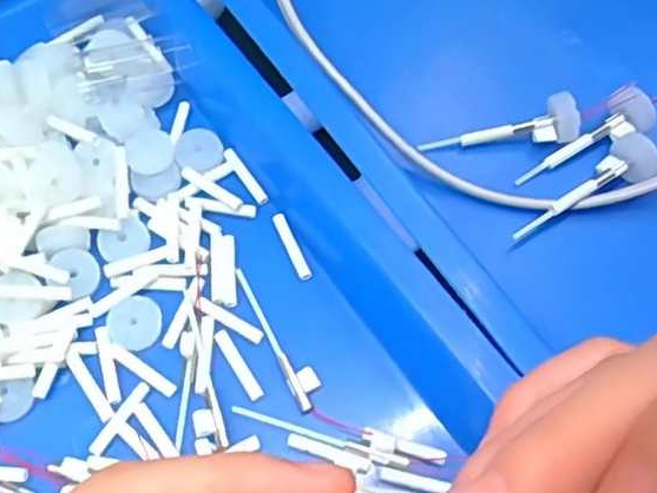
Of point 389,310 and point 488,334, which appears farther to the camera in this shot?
point 389,310

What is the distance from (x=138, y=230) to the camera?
0.981 ft

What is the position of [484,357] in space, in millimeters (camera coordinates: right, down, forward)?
(53, 38, 251)

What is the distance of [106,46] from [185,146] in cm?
5.9

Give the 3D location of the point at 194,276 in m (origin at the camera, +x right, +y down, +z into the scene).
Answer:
(-0.054, 0.012, 0.291)

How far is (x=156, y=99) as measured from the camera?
1.070 feet

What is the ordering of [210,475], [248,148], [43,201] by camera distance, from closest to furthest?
[210,475], [43,201], [248,148]

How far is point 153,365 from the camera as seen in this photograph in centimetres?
27.6

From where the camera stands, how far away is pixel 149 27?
339 mm

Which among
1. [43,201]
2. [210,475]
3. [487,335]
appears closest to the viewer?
[210,475]

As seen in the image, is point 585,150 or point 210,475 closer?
point 210,475

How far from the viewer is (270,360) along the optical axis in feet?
0.912

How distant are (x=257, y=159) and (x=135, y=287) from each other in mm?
77

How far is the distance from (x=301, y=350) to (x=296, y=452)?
0.040 meters

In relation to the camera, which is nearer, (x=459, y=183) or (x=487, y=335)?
(x=487, y=335)

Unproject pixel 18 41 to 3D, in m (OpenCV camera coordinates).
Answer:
(-0.144, -0.095, 0.334)

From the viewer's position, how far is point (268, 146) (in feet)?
1.048

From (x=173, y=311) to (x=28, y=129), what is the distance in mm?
99

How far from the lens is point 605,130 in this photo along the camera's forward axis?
0.312 meters

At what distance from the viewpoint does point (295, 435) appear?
264 mm

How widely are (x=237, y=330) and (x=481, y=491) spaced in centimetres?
17.7

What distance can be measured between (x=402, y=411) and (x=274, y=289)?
0.226ft

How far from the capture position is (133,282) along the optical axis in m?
0.290
